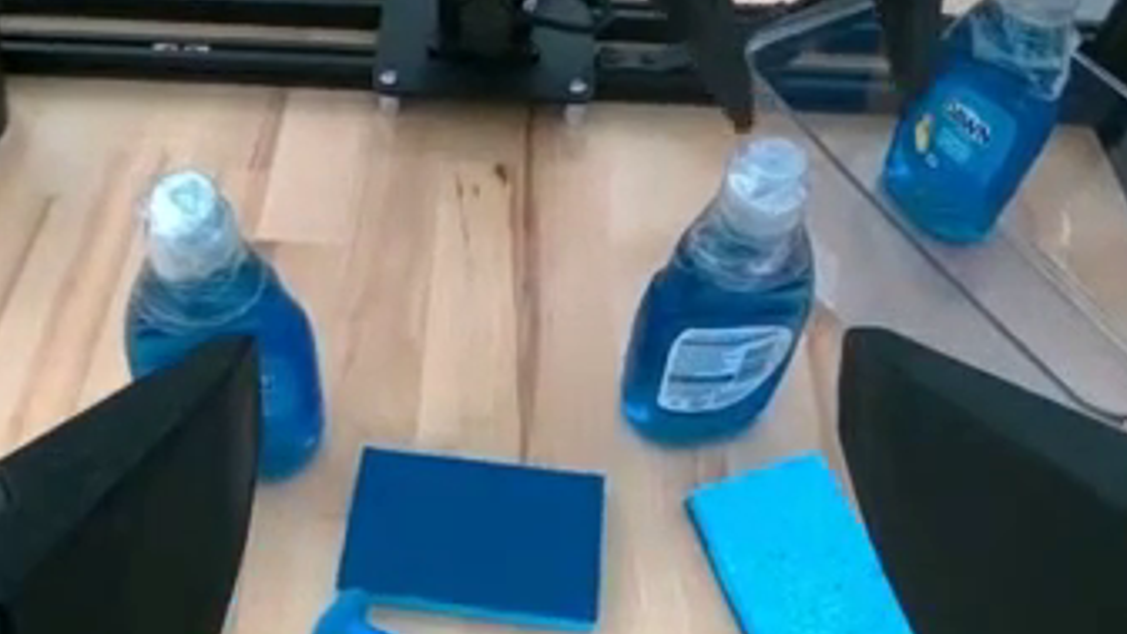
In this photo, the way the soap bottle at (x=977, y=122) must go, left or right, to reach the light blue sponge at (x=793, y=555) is left.
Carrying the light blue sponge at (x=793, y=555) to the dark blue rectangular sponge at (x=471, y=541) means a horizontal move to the left in the frame.
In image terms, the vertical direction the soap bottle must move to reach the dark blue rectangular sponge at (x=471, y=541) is down.
